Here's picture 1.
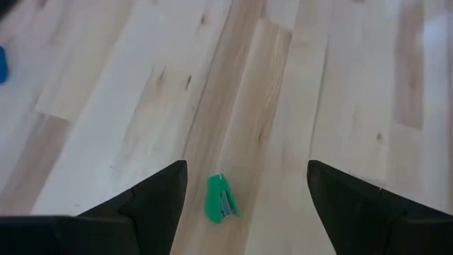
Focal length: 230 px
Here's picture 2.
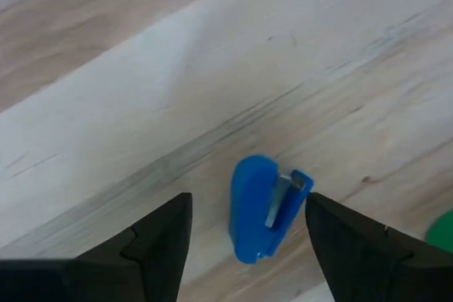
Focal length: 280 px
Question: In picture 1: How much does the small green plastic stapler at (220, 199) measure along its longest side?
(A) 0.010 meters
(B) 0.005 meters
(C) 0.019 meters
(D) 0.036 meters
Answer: (D)

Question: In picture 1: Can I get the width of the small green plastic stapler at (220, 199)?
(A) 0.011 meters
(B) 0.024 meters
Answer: (B)

